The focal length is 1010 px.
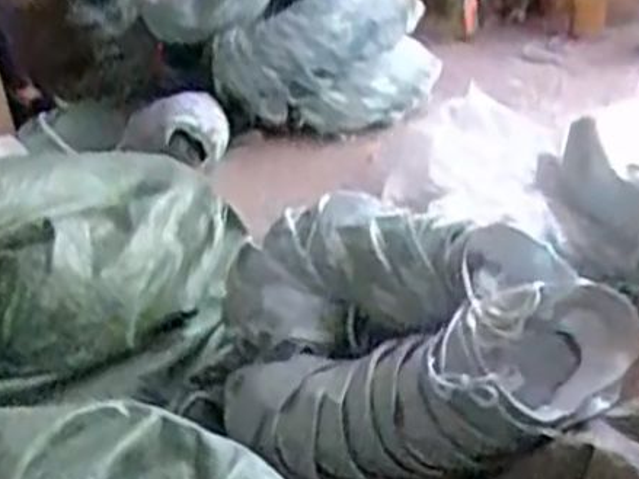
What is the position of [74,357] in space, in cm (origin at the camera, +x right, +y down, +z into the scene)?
(-30.2, 14.6, 126.2)

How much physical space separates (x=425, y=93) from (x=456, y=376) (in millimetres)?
1190

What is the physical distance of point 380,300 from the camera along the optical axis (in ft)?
3.86

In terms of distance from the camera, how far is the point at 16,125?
2229mm

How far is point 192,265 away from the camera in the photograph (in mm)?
1411

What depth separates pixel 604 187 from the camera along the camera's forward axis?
1504 millimetres

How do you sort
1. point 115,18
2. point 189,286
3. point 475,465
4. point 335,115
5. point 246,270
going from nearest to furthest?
point 475,465, point 246,270, point 189,286, point 335,115, point 115,18

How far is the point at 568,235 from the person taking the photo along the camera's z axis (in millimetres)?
1559

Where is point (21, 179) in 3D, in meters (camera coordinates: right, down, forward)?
(-0.404, -0.080, 1.394)

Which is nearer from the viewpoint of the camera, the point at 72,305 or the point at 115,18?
the point at 72,305

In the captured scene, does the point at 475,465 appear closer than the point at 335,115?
Yes

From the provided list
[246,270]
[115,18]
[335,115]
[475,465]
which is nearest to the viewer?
[475,465]

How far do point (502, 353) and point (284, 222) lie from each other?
31.6cm

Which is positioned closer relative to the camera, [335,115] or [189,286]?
[189,286]

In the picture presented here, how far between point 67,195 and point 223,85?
0.88m

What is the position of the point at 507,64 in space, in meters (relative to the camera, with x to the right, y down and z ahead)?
(0.459, -0.427, 2.467)

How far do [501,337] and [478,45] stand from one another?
153.2cm

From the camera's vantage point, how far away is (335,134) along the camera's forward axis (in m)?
2.13

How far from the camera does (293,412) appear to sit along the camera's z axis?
119.5cm

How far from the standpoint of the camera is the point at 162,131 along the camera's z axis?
2081 millimetres

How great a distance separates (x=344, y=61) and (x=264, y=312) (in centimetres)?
104.2

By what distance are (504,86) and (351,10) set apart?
492 mm

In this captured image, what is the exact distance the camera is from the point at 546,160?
1683mm
